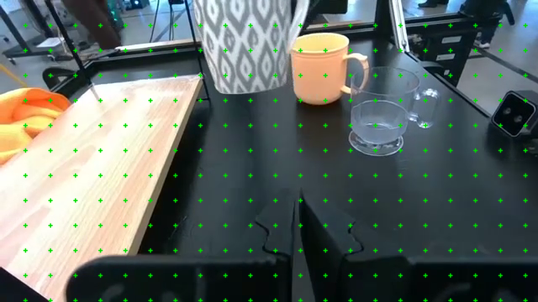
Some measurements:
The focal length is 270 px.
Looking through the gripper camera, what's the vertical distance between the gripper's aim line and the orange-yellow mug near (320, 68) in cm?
up: 3.9
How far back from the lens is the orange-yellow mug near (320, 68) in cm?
35.7
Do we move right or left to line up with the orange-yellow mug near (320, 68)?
right
